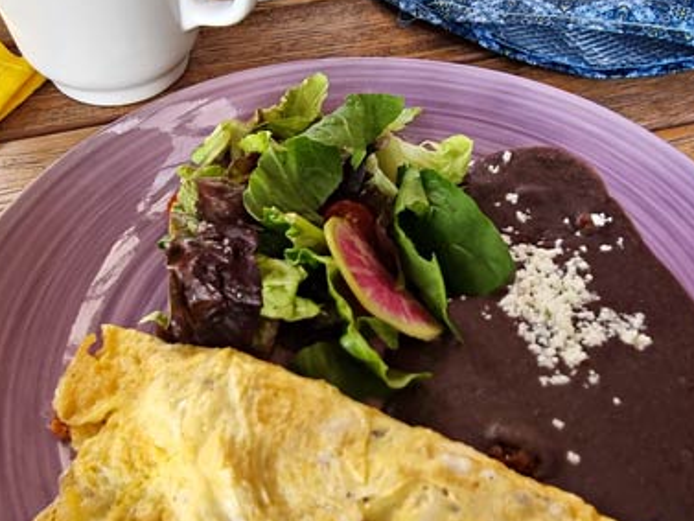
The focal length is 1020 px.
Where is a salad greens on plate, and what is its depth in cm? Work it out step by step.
Pixel: (328, 236)
Endpoints: (166, 240), (501, 236)
Size in pixels = √((501 − 166)² + (240 − 236)²) = 335 px
True size ≈ 10.4 cm
Depth = focal length × true size / size in pixels = 1020 × 10.4 / 335 = 31.7 cm
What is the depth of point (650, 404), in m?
0.29
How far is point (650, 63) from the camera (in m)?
0.41
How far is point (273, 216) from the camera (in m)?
0.31
